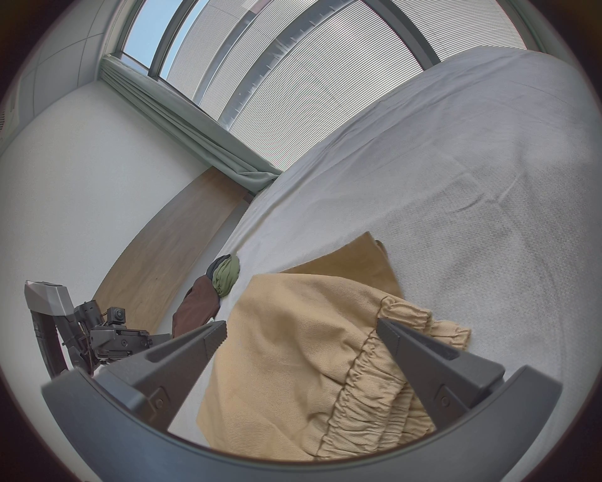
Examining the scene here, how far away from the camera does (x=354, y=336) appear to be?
0.09 metres

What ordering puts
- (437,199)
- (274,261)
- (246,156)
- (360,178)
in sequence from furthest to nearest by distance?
(246,156) → (274,261) → (360,178) → (437,199)

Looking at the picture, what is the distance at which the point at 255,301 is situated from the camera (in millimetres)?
175

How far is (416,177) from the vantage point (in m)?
0.15

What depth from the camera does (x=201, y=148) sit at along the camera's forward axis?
1.03 metres

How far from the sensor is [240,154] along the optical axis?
108.5 centimetres

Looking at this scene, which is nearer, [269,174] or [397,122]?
[397,122]

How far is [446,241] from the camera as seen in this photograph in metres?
0.09

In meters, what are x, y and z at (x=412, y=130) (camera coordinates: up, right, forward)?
(0.194, 0.197, 0.215)

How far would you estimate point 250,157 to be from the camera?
1.11m

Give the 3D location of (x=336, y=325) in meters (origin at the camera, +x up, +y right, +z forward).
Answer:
(-0.057, 0.025, 0.101)

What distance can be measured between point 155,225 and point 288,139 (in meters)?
1.04

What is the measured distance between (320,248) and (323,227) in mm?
42

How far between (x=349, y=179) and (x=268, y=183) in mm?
1041

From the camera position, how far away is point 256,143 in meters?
1.08

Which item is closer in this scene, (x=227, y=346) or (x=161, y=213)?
(x=227, y=346)

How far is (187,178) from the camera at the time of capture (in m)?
1.04

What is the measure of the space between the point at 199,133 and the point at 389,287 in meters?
1.46

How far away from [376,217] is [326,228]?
81mm

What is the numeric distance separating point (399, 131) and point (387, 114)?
8.40 inches

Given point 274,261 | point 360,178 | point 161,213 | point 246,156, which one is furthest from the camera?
point 246,156

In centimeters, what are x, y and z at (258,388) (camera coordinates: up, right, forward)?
(-12.1, -3.5, 10.4)

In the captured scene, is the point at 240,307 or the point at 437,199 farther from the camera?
the point at 240,307
